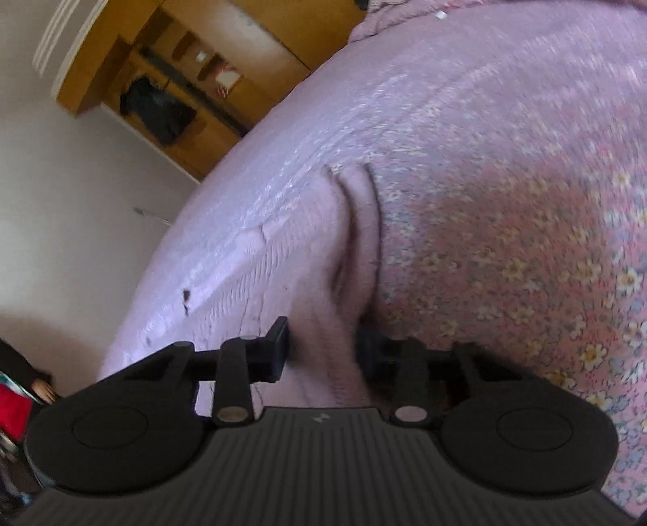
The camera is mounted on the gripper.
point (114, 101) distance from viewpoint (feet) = 9.1
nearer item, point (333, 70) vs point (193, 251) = point (193, 251)
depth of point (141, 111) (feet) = 9.0
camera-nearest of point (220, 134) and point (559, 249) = point (559, 249)
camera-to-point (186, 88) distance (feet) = 9.0
